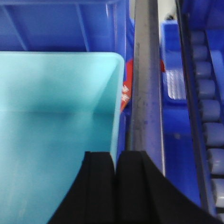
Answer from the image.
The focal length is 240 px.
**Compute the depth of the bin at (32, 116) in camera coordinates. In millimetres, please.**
The depth is 329 millimetres.

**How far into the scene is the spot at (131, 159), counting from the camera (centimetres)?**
About 10.5 centimetres from the camera.

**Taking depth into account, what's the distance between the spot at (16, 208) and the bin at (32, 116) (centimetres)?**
11.8 centimetres or so.

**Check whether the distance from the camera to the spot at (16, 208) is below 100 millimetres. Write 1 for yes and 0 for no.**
0

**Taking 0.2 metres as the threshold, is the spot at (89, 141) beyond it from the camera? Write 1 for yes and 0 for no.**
1

